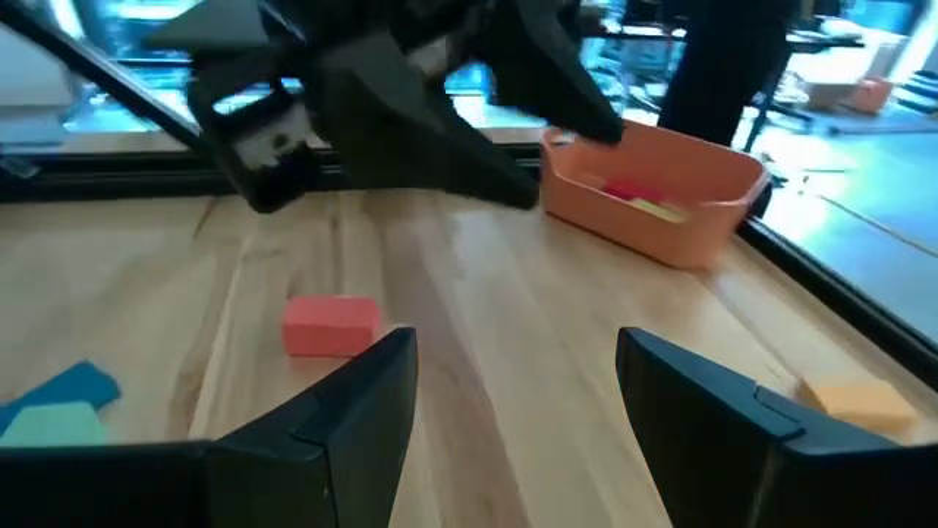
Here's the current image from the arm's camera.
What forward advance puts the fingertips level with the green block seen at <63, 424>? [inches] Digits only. 3.7
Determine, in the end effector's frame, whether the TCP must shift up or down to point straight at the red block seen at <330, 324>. down
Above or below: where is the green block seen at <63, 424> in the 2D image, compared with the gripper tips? below
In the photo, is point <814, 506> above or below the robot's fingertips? below
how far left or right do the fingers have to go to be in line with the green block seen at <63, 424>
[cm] 21.5 to the left
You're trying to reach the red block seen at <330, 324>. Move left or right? left
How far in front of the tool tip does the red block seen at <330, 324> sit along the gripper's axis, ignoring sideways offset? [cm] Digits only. 18.0
